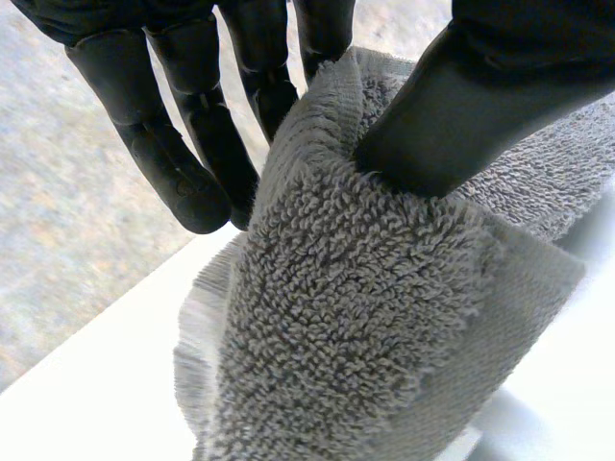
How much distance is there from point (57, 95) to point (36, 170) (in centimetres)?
11.6

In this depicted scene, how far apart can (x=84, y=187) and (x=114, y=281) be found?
0.161 meters

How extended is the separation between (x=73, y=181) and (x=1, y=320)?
236 millimetres

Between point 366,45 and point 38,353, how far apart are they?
32.19 inches

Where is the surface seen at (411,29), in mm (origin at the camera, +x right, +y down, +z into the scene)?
(224, -445, 813)

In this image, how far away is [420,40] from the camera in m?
0.827

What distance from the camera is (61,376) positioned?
492 mm

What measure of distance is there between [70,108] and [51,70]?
56 millimetres

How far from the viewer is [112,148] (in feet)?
1.972

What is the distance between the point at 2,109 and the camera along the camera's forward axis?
1.755 ft

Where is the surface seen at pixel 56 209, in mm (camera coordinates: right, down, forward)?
(-391, -37, 580)

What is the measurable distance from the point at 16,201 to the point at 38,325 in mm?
196

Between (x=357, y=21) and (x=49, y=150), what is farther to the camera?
(x=357, y=21)

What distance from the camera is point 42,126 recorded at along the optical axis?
557 mm

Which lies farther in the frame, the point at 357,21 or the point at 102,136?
the point at 357,21

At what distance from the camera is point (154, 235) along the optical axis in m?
0.647

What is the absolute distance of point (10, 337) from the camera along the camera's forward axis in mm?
577

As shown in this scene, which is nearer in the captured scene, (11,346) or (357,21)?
(11,346)

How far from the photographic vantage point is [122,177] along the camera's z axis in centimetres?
61.3

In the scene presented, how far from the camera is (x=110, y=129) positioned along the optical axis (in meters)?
0.596

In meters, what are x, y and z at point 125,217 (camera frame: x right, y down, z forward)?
(-0.304, -0.027, 0.624)
